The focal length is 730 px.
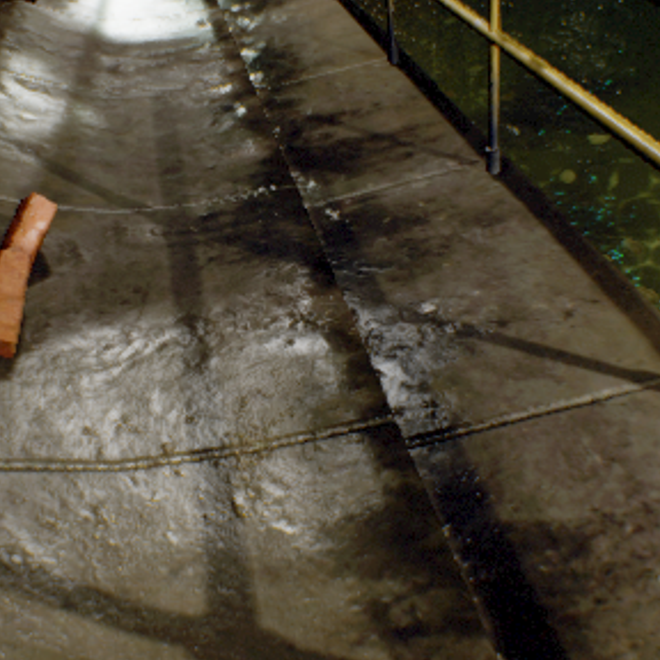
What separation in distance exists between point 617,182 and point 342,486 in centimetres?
1148

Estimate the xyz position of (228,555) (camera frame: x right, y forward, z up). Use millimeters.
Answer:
(-236, 1656, -490)

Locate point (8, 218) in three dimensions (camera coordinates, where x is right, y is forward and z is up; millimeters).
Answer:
(-1167, 2494, 403)

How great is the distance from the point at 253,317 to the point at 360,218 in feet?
2.49

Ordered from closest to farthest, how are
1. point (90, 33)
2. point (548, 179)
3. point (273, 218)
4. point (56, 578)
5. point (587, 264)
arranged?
point (56, 578)
point (587, 264)
point (273, 218)
point (90, 33)
point (548, 179)

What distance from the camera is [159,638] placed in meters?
1.50

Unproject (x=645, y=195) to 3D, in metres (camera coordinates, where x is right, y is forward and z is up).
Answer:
(4.73, 11.77, 2.12)

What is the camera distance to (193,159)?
3090 mm

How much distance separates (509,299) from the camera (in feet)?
7.83

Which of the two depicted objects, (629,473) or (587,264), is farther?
(587,264)

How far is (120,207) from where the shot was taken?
9.07ft

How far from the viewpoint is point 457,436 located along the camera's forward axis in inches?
79.4

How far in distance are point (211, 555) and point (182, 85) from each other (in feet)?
9.16

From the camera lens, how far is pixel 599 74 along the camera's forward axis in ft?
35.3

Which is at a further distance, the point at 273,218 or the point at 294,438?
the point at 273,218

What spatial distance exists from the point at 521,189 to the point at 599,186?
32.6 feet

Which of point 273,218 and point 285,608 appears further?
point 273,218

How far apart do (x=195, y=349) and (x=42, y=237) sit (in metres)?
0.66

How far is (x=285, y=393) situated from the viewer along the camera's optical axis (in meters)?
2.02

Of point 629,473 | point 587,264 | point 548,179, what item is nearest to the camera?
point 629,473

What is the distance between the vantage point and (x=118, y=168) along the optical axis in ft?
9.87

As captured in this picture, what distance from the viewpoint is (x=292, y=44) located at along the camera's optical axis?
4.28 metres

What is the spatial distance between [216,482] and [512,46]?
1700 millimetres
